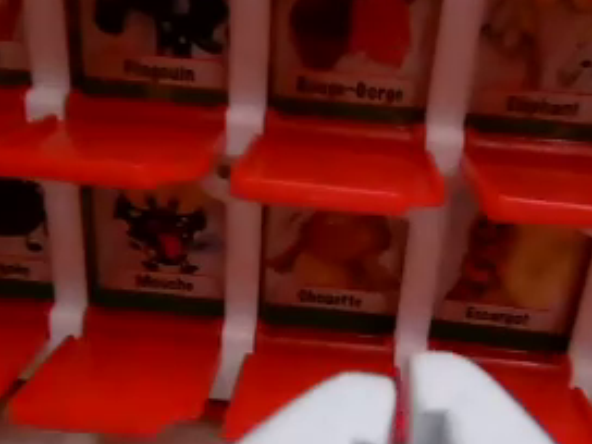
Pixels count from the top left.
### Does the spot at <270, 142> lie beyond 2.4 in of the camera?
Yes

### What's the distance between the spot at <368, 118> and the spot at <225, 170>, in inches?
1.0 in

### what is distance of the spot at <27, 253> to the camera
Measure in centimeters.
14.0 cm

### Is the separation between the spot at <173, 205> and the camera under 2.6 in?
No

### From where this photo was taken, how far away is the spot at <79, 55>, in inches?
5.0 in

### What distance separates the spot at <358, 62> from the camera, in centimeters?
12.2 cm

